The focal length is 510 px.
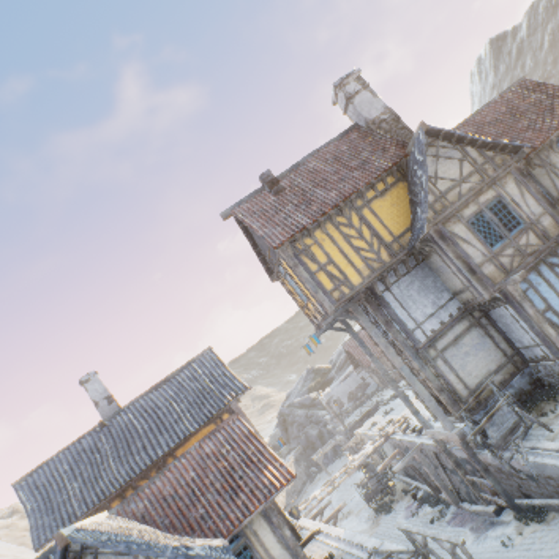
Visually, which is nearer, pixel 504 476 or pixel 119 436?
pixel 504 476

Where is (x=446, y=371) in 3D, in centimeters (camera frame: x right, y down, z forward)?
(609, 331, 1800)

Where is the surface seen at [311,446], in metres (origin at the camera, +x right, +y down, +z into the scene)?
(3.96, 18.84, 58.33)

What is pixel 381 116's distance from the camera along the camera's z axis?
21.3 metres

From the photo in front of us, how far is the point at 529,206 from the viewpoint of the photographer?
55.5 feet

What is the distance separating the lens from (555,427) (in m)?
14.6

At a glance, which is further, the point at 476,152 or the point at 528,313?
the point at 476,152

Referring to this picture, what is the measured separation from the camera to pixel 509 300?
54.0ft

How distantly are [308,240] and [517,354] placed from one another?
883cm

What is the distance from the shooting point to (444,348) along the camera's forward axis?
1818cm

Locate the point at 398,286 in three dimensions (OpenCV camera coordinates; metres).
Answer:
(4.56, 0.23, 18.75)

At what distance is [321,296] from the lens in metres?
18.0

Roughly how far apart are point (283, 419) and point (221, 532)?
155ft

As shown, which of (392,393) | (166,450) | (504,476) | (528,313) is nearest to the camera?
(528,313)

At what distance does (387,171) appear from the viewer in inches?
750

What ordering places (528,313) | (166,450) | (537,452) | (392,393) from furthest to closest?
(392,393)
(166,450)
(528,313)
(537,452)

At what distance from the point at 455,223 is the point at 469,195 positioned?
3.89 feet

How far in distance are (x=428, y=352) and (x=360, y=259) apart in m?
4.20

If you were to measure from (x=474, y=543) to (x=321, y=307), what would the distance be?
33.8 feet

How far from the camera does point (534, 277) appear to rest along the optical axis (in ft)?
54.5

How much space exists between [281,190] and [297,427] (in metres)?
45.3

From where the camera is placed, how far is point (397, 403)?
38.0 meters
